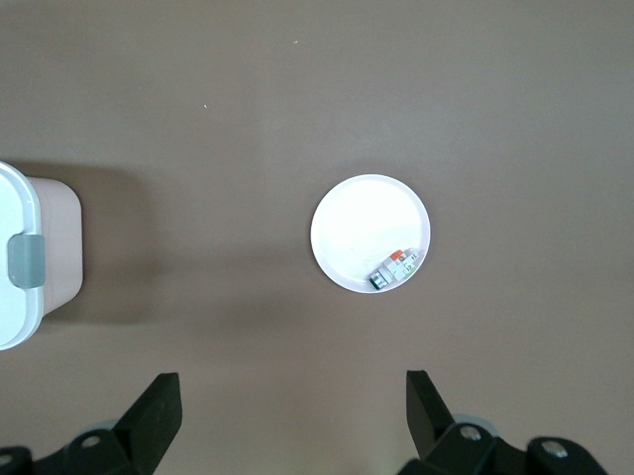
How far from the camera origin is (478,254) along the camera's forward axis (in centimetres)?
61.2

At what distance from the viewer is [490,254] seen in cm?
61.2

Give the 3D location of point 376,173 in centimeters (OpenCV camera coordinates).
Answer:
(8.9, -10.2, 59.7)

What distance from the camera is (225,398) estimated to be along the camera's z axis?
0.65 meters

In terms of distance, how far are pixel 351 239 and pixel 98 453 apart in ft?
1.71

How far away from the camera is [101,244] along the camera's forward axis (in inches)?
24.10

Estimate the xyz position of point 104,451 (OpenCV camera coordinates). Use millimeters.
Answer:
(-56, 55, 98)

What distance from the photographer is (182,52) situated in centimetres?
57.4

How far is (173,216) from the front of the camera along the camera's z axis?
1.988ft

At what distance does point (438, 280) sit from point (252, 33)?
479 mm

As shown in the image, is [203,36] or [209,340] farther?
[209,340]

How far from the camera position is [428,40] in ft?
1.87

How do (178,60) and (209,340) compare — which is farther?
(209,340)

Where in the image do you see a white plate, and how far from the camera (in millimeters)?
(342, 223), 601 millimeters

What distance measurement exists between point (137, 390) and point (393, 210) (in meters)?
0.52

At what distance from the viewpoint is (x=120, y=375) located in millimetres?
641

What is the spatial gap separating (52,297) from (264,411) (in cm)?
36.8

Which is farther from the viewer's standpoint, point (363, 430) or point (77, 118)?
point (363, 430)
